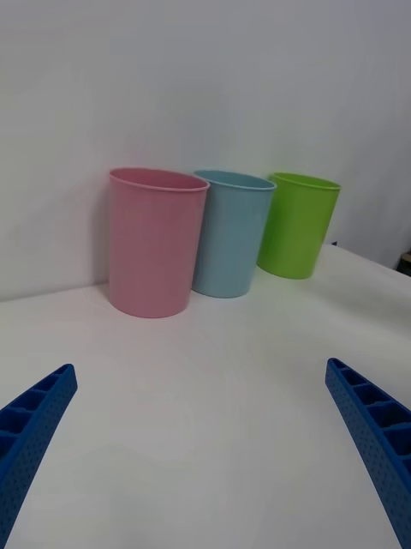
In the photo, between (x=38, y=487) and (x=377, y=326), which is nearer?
(x=38, y=487)

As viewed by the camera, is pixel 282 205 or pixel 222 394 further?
pixel 282 205

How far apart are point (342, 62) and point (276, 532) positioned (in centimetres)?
87.8

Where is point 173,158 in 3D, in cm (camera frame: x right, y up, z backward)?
(-5.6, 21.3, -60.8)

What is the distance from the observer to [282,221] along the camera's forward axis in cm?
71.3

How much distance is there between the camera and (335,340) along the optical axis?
22.07 inches

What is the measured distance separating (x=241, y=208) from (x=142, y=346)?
27.6 centimetres

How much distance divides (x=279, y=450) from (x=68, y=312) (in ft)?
1.201

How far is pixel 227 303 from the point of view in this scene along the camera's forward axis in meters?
0.633

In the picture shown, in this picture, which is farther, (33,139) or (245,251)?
(245,251)

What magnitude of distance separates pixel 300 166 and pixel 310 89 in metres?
0.166

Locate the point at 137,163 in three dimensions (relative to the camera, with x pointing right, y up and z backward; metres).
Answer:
(-0.114, 0.192, -0.571)

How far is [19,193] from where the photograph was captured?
487mm

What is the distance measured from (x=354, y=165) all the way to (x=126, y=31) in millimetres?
730

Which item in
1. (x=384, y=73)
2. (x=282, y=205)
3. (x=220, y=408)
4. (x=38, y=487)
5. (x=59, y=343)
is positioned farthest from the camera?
(x=384, y=73)

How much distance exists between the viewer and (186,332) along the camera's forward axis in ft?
1.729

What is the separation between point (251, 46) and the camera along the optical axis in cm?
59.7

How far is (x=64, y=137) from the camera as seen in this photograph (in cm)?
48.9

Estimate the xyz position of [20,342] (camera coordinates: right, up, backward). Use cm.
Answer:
(-24.6, -8.9, -44.9)

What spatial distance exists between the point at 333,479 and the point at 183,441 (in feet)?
0.518

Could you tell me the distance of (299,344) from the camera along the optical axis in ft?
1.759

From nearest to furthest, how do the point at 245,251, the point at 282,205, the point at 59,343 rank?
the point at 59,343, the point at 245,251, the point at 282,205

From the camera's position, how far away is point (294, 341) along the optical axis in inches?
21.37
